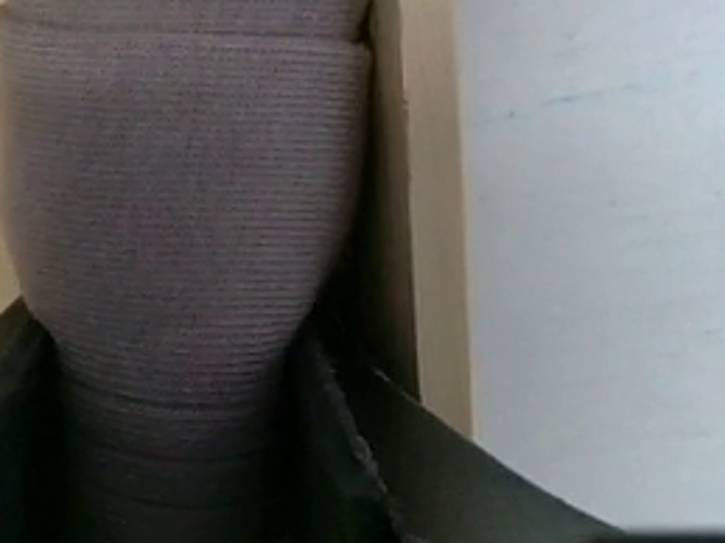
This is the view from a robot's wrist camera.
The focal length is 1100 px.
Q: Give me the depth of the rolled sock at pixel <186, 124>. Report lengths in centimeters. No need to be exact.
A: 11 centimeters.
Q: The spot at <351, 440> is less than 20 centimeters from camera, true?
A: Yes.
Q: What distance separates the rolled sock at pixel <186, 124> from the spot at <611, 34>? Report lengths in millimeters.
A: 83 millimeters.
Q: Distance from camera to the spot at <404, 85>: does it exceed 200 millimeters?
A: No.
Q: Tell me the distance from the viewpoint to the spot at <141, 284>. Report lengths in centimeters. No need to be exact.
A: 11 centimeters.
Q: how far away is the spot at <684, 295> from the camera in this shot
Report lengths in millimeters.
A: 184 millimeters.
